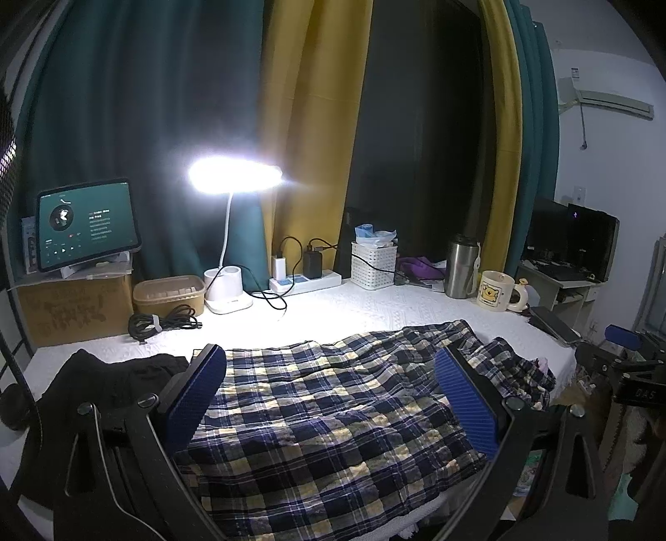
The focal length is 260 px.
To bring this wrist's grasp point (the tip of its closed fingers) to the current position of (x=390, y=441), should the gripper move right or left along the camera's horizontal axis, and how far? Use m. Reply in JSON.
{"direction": "right", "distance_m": 0.057}

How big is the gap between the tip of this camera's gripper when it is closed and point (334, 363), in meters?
0.26

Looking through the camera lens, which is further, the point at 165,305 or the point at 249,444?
the point at 165,305

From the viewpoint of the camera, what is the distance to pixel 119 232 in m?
0.37

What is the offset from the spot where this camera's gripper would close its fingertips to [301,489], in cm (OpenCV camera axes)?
(-2.4, 15.0, 3.0)

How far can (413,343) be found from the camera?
0.41 m

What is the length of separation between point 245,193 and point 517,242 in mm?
1029

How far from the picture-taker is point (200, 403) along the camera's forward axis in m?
0.08

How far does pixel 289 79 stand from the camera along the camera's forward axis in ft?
1.28

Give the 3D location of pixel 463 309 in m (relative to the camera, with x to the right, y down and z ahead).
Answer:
(0.326, 0.086, 0.565)

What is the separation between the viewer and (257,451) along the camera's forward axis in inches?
6.84

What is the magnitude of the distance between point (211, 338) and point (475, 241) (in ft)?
2.07

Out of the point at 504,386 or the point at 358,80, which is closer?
the point at 504,386

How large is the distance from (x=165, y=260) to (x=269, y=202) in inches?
10.97

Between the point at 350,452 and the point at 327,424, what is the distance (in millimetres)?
36

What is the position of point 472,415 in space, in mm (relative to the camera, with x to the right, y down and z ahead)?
(50, 49, 69)

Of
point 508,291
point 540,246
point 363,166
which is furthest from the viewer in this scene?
point 540,246

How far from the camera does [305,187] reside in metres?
0.59

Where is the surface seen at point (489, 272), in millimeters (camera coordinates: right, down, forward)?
(431, -5, 597)

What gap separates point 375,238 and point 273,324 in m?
0.32

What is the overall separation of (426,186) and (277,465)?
89.0 cm

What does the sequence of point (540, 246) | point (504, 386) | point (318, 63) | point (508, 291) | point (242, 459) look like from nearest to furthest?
point (242, 459) < point (504, 386) < point (318, 63) < point (508, 291) < point (540, 246)

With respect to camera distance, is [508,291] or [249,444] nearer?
[249,444]

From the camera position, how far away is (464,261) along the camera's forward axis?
579mm

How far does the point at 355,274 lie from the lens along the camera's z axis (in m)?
0.70

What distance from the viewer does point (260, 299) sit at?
0.59m

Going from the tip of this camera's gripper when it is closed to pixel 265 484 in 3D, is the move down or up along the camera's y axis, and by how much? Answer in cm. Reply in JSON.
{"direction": "down", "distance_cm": 14.6}
